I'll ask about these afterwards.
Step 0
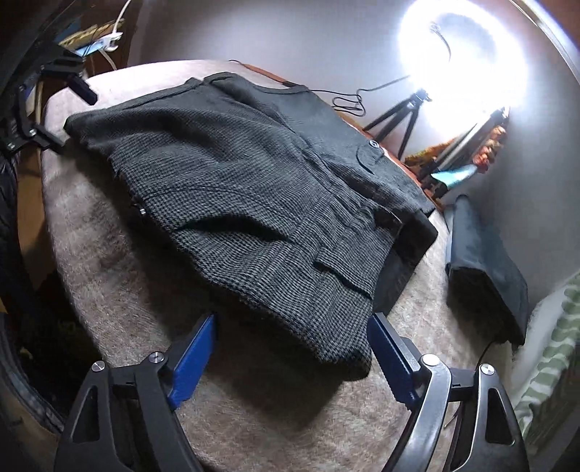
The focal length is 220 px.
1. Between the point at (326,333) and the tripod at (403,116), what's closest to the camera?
the point at (326,333)
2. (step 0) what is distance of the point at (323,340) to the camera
10.7 cm
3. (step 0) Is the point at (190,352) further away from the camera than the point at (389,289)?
no
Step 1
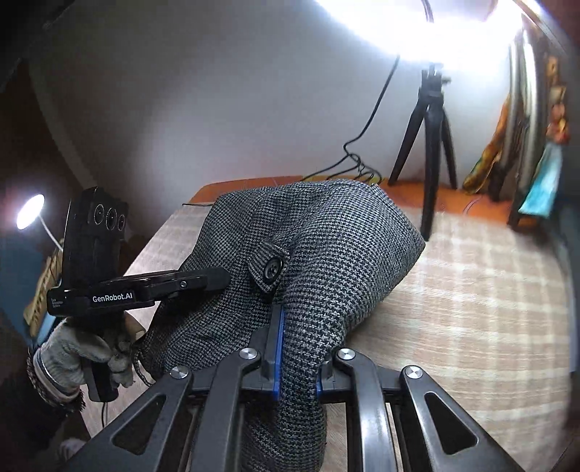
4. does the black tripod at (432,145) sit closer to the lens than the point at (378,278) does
no
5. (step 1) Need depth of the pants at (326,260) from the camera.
11.6 cm
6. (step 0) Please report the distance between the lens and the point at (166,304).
11.2 cm
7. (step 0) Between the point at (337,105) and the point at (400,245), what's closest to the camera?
the point at (400,245)
